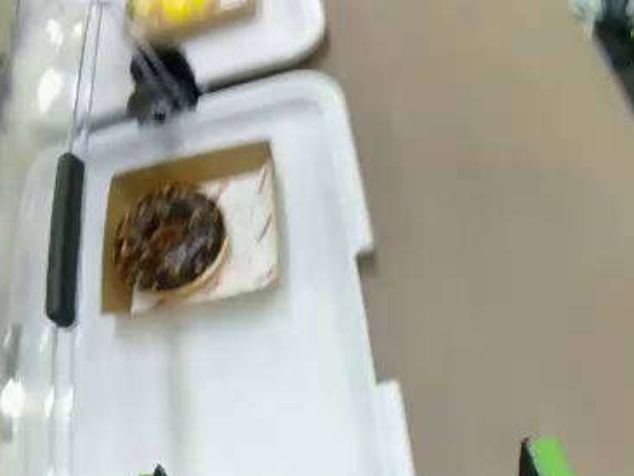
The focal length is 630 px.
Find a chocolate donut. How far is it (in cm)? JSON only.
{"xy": [172, 235], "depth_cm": 47.4}
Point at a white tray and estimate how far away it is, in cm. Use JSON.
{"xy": [252, 395], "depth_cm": 43.9}
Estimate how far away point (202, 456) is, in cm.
42.9
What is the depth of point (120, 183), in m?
0.513
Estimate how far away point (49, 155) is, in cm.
32.0
